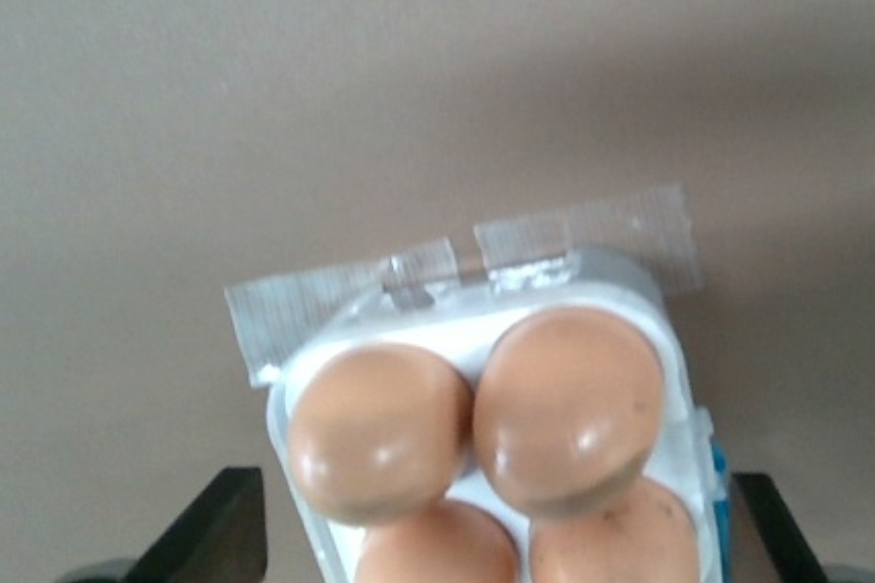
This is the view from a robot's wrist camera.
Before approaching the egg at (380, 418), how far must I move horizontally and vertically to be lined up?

left 0.026 m; up 0.013 m

